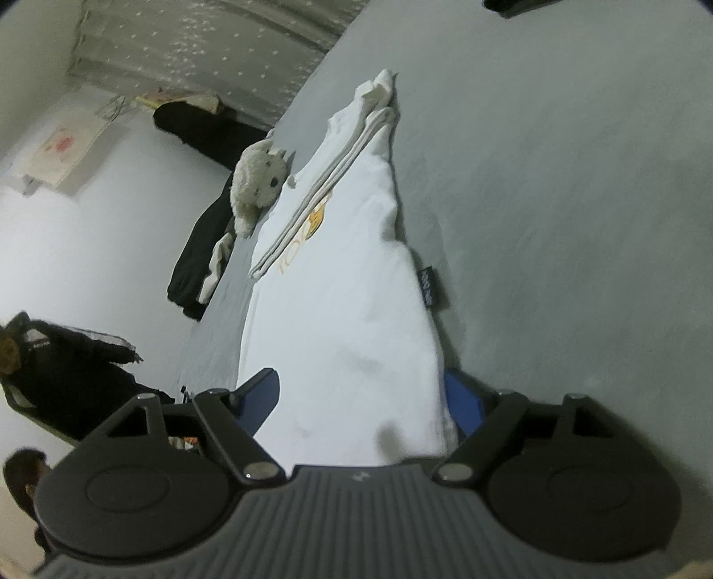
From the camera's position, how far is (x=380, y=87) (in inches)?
11.92

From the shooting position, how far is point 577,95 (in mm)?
116

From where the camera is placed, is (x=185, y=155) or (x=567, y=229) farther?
(x=185, y=155)

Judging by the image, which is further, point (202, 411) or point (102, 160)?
point (102, 160)

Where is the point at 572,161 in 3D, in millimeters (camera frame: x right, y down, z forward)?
(94, -59, 115)

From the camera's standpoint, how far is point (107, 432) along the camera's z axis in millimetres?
60

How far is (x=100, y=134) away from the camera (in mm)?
1709

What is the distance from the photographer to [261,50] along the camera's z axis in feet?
5.655

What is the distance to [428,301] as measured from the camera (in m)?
0.165

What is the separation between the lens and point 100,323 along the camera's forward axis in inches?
58.75

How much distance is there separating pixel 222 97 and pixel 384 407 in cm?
266.5

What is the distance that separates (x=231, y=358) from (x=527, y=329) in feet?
1.584

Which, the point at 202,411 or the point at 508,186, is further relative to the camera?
the point at 508,186

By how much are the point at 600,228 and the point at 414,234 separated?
4.64 inches

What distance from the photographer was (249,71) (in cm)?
187.2

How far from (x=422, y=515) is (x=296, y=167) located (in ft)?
2.085

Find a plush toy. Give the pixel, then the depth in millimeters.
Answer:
(258,187), 637 millimeters

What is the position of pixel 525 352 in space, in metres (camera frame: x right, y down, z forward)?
(0.063, 0.022, 0.112)
